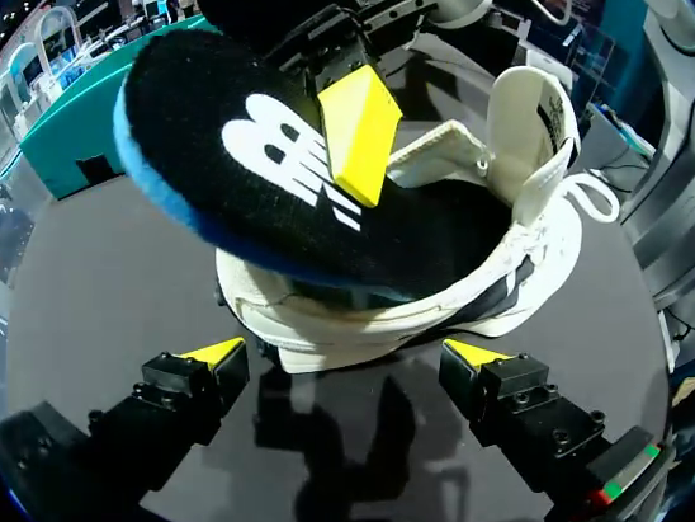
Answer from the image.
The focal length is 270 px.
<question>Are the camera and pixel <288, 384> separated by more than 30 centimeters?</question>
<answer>No</answer>
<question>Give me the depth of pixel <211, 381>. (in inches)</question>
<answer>I'd estimate 2.7 inches.</answer>
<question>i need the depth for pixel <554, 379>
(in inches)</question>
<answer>Looks like 6.3 inches.</answer>
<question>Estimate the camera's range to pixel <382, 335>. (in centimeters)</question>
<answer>Roughly 11.4 centimeters from the viewpoint.</answer>
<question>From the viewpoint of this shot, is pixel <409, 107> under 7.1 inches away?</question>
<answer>No</answer>
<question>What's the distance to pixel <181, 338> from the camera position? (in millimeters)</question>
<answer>I'd say 174 millimeters.</answer>
